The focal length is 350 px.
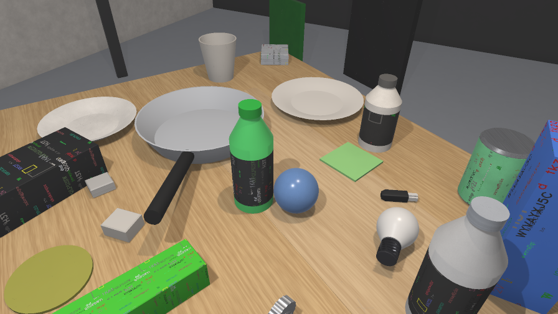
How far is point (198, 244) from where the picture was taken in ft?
1.59

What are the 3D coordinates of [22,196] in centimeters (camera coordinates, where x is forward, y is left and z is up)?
(49.4, 35.7, -5.5)

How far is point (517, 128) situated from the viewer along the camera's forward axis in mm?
1992

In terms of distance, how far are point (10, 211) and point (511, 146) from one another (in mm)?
694

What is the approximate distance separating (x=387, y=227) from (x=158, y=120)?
0.49 meters

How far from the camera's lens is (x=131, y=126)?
72.2 centimetres

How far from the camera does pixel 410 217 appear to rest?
45.8 centimetres

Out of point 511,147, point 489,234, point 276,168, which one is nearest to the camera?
point 489,234

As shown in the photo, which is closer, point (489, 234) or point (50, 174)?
point (489, 234)

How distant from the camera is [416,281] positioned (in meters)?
0.38

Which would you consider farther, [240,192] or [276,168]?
[276,168]

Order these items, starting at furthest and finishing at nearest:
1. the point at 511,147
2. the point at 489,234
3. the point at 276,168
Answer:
the point at 276,168 → the point at 511,147 → the point at 489,234

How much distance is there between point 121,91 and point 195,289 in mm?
592

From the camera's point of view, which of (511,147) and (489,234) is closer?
(489,234)

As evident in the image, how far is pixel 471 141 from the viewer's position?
188.2cm

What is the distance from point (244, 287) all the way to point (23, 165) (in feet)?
1.23

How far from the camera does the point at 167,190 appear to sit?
0.47 metres

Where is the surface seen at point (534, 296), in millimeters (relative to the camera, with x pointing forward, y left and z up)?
(400, -288, -157)

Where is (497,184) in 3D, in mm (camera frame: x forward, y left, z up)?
(503, -310, -38)

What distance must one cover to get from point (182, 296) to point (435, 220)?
0.37m

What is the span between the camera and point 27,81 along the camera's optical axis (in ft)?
7.85

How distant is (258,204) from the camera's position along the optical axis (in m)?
0.52

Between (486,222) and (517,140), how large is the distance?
0.892ft
